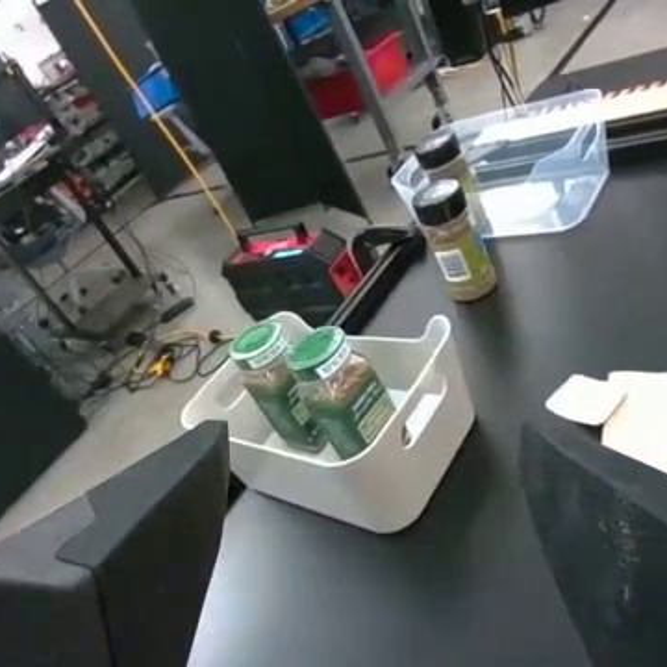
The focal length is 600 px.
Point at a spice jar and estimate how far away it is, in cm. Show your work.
Position in the image: (343, 391)
Opposite edges: (310, 409), (372, 369)
Apparent size = sqrt((372 - 310)^2 + (409 - 369)^2) = 74 px
Physical size: about 5.1 cm
Distance from the camera = focal length * physical size / apparent size = 600 * 5.1 / 74 = 41.4 cm
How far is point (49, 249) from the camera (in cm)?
367.3
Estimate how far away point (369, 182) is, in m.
3.321
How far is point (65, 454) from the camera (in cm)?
257.5
